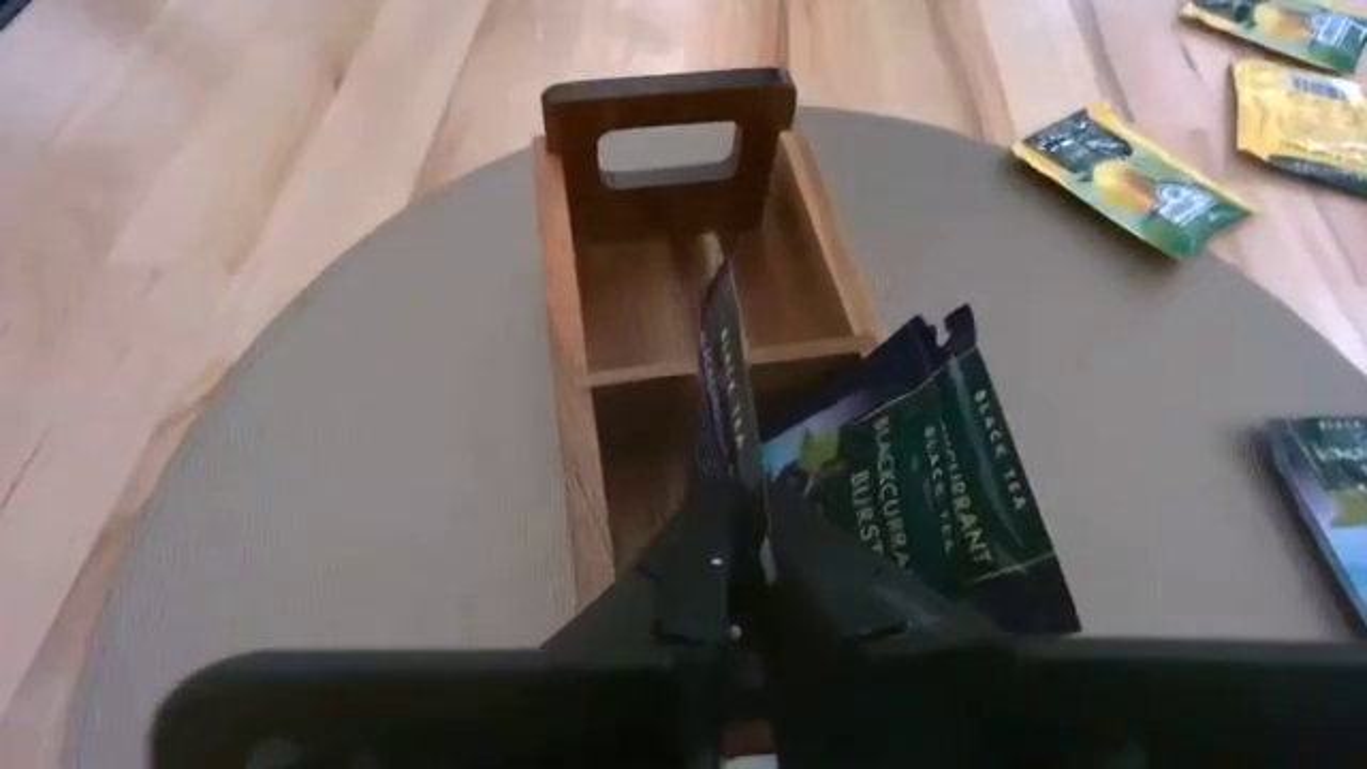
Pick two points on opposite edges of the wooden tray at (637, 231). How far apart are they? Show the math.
Physical size ~ 7.6 cm
Opposite edges: (552, 346), (871, 316)
Size in pixels = sqrt((871 - 552)**2 + (346 - 316)**2) = 320 px
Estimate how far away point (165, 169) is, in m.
0.252
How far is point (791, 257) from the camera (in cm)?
19.9
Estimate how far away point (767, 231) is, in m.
0.217
